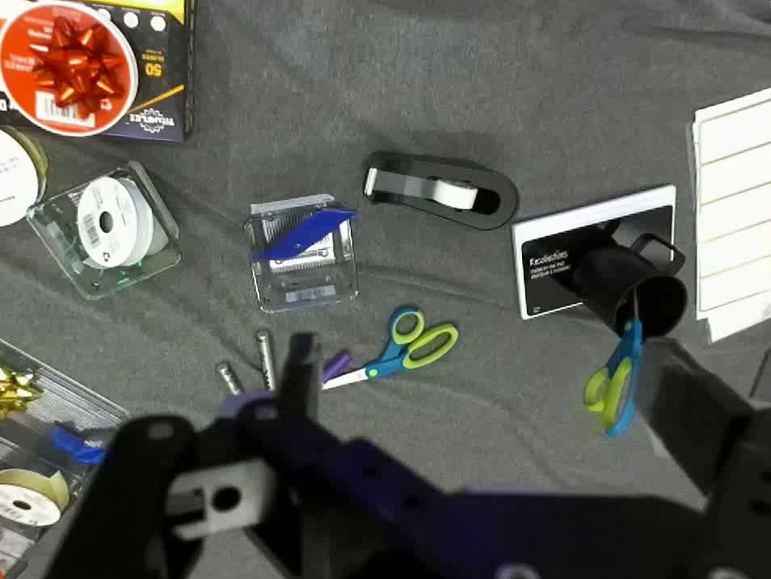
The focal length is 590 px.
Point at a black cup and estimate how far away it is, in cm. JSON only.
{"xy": [613, 272], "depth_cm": 66.0}
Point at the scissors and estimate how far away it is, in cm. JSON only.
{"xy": [412, 340], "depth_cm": 73.4}
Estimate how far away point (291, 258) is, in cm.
66.2
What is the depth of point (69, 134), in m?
0.572
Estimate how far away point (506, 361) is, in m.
0.776
